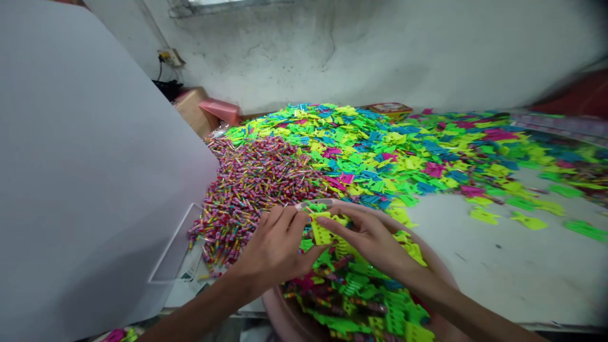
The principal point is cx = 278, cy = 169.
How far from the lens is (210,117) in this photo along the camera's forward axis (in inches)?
37.35

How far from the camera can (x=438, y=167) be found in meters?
0.561

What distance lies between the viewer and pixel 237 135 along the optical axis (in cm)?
80.1

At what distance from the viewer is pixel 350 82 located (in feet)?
2.973

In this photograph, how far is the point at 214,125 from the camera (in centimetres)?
99.4

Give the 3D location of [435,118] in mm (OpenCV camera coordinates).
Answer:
(1059, -459, 1007)

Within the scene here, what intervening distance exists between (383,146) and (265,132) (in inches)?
20.33

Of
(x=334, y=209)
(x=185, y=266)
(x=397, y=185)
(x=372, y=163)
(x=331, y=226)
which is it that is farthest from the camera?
(x=372, y=163)

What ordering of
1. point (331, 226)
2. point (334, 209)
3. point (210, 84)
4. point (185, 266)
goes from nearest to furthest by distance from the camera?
point (331, 226)
point (334, 209)
point (185, 266)
point (210, 84)

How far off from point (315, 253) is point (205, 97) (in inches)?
45.40

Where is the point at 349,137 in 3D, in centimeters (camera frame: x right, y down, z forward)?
(31.5, -19.3, 66.8)

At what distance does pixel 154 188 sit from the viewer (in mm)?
379

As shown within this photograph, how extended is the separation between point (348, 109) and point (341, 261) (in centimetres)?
76.4

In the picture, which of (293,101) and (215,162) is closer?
(215,162)

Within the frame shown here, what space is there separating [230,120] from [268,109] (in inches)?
11.43

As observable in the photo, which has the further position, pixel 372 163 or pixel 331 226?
pixel 372 163

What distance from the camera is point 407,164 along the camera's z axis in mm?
589

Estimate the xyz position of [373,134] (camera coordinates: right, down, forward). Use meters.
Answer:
(0.408, -0.203, 0.646)

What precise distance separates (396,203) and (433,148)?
38.4 cm

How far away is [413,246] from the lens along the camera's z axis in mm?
308

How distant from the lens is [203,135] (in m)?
0.840

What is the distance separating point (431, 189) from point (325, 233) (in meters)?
0.586

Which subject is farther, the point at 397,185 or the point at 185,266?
the point at 397,185
